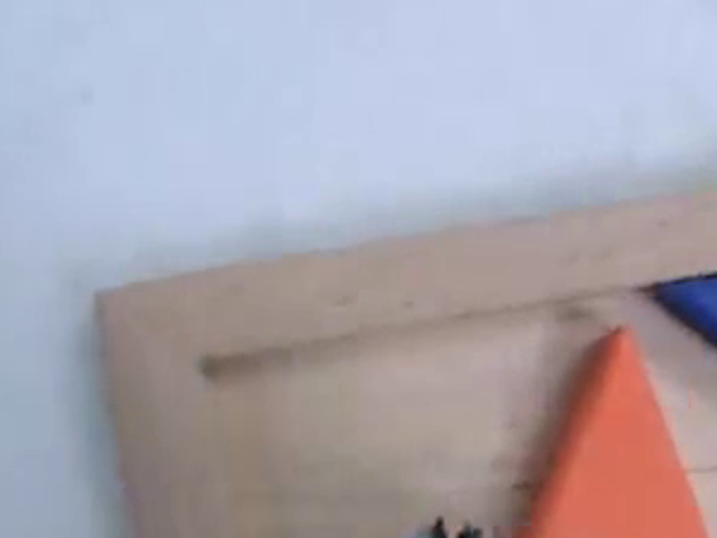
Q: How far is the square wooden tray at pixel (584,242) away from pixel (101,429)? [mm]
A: 61
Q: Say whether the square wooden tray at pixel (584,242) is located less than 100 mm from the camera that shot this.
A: no
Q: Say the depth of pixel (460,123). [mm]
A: 132
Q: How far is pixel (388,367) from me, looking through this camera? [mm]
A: 126
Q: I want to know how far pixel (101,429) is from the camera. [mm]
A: 133
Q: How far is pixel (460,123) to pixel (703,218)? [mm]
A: 32
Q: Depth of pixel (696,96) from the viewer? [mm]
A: 130
